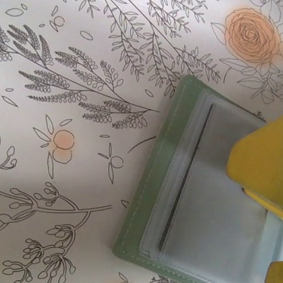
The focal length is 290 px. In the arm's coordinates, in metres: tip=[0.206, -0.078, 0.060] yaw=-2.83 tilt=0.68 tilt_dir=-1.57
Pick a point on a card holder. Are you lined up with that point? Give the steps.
Card holder: pixel (196, 193)
Where the gripper would land if lowered straight down: (97, 260)
Gap right in the image ≈ 0.053 m
Gap up in the image ≈ 0.032 m
Image right, in the arm's axes = (cos(yaw), sin(yaw)) = (cos(-2.83), sin(-2.83)) = (-0.952, -0.307)
Image up, in the arm's axes = (-sin(yaw), cos(yaw)) = (0.307, -0.952)
Move = gap right * image right + gap up * image up = 0.053 * (-0.952, -0.307) + 0.032 * (0.307, -0.952) = (-0.041, -0.047) m
New position = tip + move = (0.206, -0.078) + (-0.041, -0.047) = (0.165, -0.125) m
Length of the move = sqrt((-0.041)^2 + (-0.047)^2) = 0.062 m
Lined up (within 0.02 m)? 0.062 >= 0.02, so no
